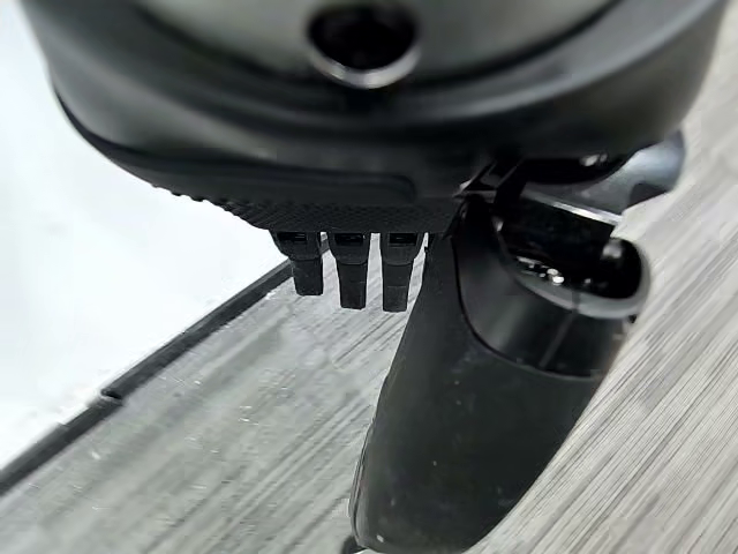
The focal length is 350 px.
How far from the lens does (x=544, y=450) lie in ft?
0.208

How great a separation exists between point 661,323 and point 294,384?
26.75 inches

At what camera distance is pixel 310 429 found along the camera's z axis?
0.520 meters

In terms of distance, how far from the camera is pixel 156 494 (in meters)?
0.473

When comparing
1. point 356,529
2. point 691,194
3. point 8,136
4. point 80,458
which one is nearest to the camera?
point 356,529

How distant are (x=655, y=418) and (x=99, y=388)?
88.1cm

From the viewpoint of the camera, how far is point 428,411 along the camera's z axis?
67 mm

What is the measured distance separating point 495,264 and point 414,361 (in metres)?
0.026

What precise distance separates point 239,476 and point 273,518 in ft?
0.249

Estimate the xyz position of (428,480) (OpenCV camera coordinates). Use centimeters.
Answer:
(0.9, 4.0, 7.3)

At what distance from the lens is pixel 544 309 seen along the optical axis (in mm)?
52

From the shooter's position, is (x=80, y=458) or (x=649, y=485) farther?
(x=649, y=485)

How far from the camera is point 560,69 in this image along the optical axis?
0.133 feet

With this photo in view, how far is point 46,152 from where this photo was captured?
26.6 centimetres

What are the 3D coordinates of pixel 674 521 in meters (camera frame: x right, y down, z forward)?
(0.481, 0.382, 0.569)

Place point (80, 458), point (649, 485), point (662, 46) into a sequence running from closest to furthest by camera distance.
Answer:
point (662, 46) → point (80, 458) → point (649, 485)

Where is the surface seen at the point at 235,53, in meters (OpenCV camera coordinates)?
(-0.017, -0.027, 0.040)

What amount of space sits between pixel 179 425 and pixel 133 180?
345 millimetres

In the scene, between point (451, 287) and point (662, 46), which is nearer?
point (662, 46)

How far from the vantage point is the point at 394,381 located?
7.7cm

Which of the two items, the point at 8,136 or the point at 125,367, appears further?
the point at 125,367

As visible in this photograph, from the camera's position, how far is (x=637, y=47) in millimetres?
37

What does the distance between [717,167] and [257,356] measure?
1.058m
